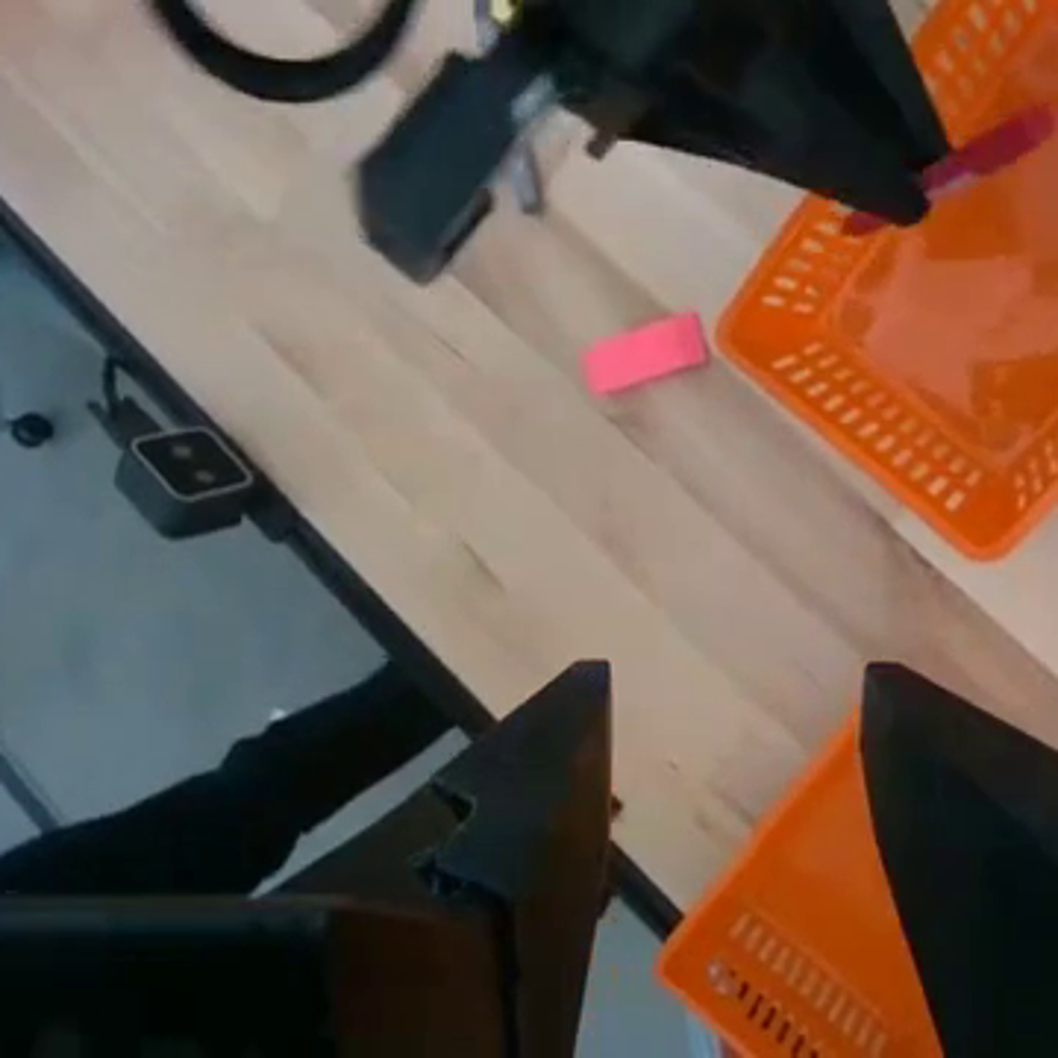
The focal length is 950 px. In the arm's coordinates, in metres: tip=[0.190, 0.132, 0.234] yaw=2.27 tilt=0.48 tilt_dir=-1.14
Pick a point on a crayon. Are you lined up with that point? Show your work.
Crayon: pixel (988, 151)
Where the gripper would land: (1009, 440)
Error right in the image: about -0.013 m
Error up in the image: about 0.093 m
Image right, in the arm's axes = (cos(yaw), sin(yaw)) = (cos(2.27), sin(2.27)) = (-0.644, 0.765)
Image up, in the arm's axes = (-sin(yaw), cos(yaw)) = (-0.765, -0.644)
Move = error right * image right + error up * image up = -0.013 * (-0.644, 0.765) + 0.093 * (-0.765, -0.644) = (-0.063, -0.070) m
New position = tip + move = (0.190, 0.132) + (-0.063, -0.070) = (0.127, 0.062) m
Length of the move = sqrt((-0.063)^2 + (-0.070)^2) = 0.094 m
Lined up (within 0.02 m)? 0.094 >= 0.02, so no
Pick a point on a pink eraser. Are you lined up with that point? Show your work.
Pink eraser: pixel (645, 354)
Where the gripper would land: (1009, 440)
Error right in the image: about -0.136 m
Error up in the image: about 0.027 m
Image right, in the arm's axes = (cos(yaw), sin(yaw)) = (cos(2.27), sin(2.27)) = (-0.644, 0.765)
Image up, in the arm's axes = (-sin(yaw), cos(yaw)) = (-0.765, -0.644)
Move = error right * image right + error up * image up = -0.136 * (-0.644, 0.765) + 0.027 * (-0.765, -0.644) = (0.067, -0.121) m
New position = tip + move = (0.190, 0.132) + (0.067, -0.121) = (0.257, 0.011) m
Length of the move = sqrt(0.067^2 + (-0.121)^2) = 0.138 m
Lined up (within 0.02 m)? 0.138 >= 0.02, so no
